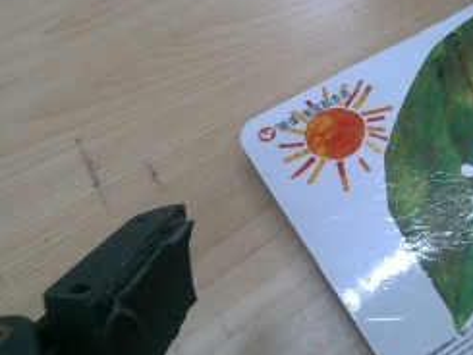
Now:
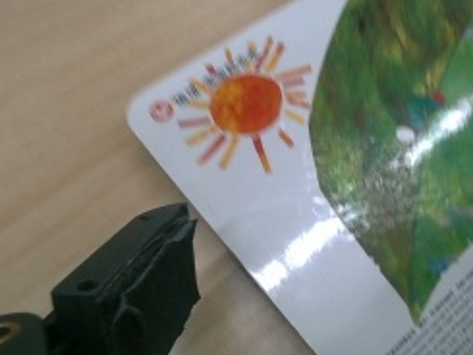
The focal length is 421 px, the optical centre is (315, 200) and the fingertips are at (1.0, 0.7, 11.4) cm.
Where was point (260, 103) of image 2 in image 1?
[346, 133]
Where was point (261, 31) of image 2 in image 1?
[354, 76]
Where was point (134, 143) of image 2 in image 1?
[244, 159]
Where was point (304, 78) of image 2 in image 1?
[385, 115]
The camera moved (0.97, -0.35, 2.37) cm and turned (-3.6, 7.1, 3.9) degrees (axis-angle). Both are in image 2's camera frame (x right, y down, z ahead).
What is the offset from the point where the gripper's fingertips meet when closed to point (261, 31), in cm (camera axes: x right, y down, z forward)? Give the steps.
Same point in image 1: (354, 76)
Lens distortion: small
Without the rotation = (354, 76) rotated by (3.6, -7.1, -3.9) degrees = (292, 46)
Shift in x = 292 − 261 = 31 px
Pixels from centre = 292 − 315 = -23 px
Depth = (focal length × move right − pixels from centre × move ahead) / shift = (421 × 0.97 − (-23) × 2.37) / 31 = (408.37 − (-54.51)) / 31 = 462.88 / 31 = 14.9 cm
Right of the camera = (x − centre x) × depth / focal length = (261 − 315) × 14.9 / 421 = -1.9 cm
Down from the camera = (y − centre y) × depth / focal length = (31 − 200) × 14.9 / 421 = -6.0 cm
From the fingertips = (right, down, depth) − fingertips = (-1.9, -6.0, 14.9) − (1.0, 0.7, 11.4) = (-2.9, -6.7, 3.5) cm
Would closing now pinch that exact spot? no
